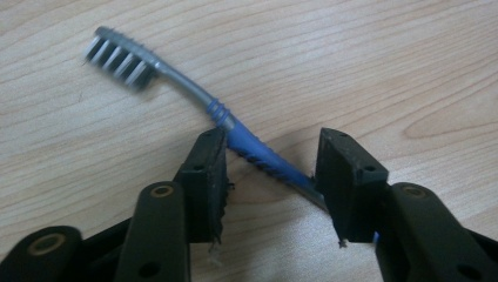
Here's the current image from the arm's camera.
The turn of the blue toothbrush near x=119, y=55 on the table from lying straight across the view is 32°.
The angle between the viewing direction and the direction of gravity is 10°.
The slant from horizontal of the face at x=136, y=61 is 10°.
